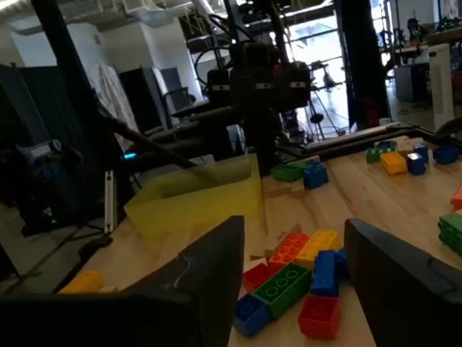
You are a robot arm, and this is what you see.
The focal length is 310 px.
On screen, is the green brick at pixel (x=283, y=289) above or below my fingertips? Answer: below
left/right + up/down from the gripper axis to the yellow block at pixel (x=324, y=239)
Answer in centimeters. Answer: right: 6.1 centimeters and down: 16.3 centimeters
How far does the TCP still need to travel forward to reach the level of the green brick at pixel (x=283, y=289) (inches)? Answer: 6.7 inches
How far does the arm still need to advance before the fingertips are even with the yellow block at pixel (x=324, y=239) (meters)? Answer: 0.254 meters
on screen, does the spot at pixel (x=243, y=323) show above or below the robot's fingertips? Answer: below
